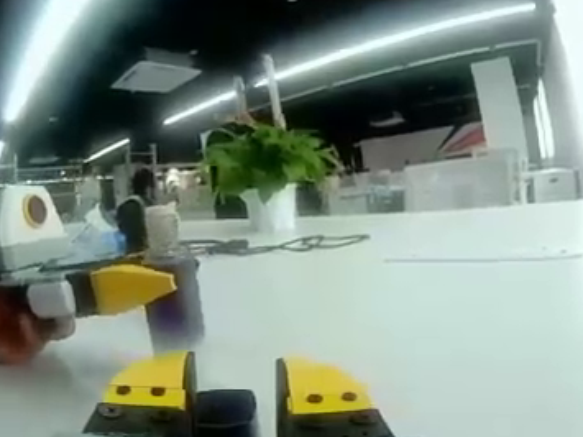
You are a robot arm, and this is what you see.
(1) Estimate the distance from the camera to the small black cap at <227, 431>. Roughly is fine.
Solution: 12 cm
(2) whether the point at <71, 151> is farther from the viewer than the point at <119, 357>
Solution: yes
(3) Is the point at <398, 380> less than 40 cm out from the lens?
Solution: yes
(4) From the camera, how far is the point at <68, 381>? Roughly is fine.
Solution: 19 cm
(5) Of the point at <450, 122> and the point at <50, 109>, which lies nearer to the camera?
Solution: the point at <50, 109>
